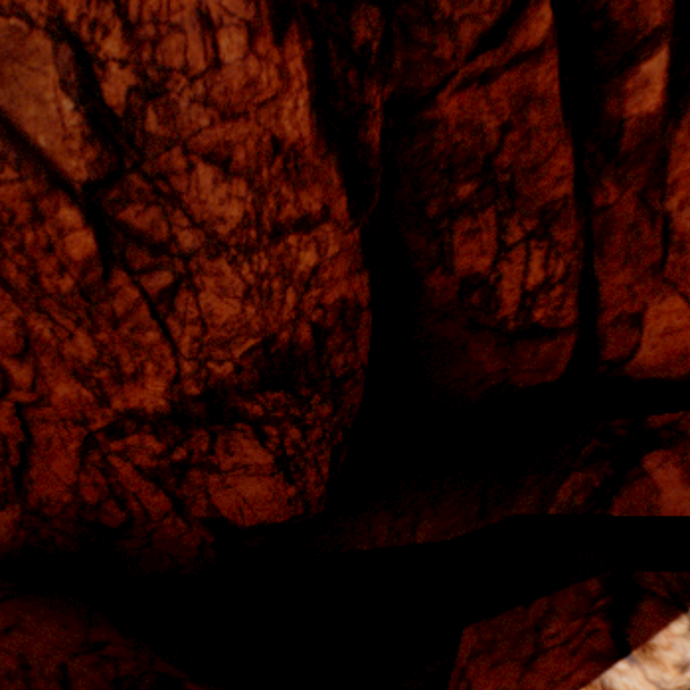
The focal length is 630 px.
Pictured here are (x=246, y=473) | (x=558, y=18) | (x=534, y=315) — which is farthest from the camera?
(x=246, y=473)

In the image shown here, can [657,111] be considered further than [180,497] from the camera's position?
No

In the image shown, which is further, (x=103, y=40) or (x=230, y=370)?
(x=230, y=370)

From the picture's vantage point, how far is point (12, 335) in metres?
6.81

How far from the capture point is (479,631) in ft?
16.4

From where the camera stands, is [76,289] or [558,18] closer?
[558,18]

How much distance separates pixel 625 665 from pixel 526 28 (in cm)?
505

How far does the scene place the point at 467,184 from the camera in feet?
21.1

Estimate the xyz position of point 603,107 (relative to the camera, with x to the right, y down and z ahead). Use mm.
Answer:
(2391, -2123, 6195)

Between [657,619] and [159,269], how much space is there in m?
5.43

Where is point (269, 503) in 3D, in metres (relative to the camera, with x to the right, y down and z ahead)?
(-0.93, 2.00, 7.68)

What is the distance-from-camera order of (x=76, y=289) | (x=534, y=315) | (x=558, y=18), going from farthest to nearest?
(x=534, y=315) → (x=76, y=289) → (x=558, y=18)

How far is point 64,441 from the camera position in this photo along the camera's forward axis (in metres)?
7.45

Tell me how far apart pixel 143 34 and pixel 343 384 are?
3687 millimetres

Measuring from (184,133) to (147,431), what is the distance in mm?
3296

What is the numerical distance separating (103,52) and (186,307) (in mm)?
2295

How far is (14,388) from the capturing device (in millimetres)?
7057

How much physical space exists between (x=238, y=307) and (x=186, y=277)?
589 mm

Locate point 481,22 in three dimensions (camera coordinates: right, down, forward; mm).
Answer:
(1134, -2600, 5692)

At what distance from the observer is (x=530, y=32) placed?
5676mm

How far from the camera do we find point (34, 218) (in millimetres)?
6304

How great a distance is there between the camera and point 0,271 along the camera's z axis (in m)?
6.51

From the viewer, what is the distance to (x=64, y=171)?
6.26 m
